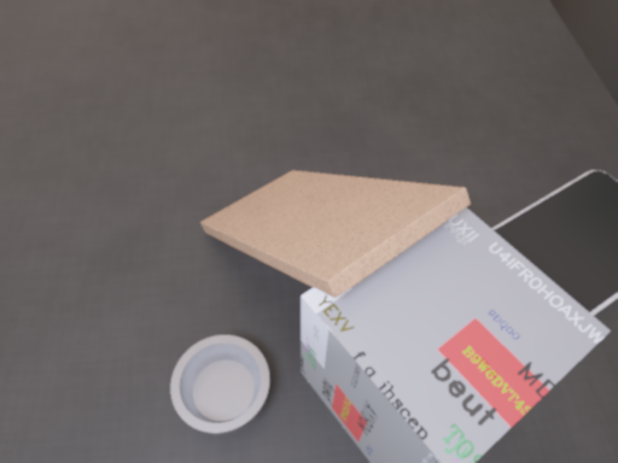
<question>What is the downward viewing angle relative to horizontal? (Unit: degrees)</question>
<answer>56°</answer>
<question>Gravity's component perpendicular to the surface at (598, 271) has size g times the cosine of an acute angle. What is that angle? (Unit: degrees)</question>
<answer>0°</answer>
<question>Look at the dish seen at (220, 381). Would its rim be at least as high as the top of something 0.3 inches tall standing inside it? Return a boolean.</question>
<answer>true</answer>
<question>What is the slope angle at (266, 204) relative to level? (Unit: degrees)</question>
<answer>39°</answer>
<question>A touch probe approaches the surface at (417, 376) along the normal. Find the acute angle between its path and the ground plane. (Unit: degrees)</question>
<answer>90°</answer>
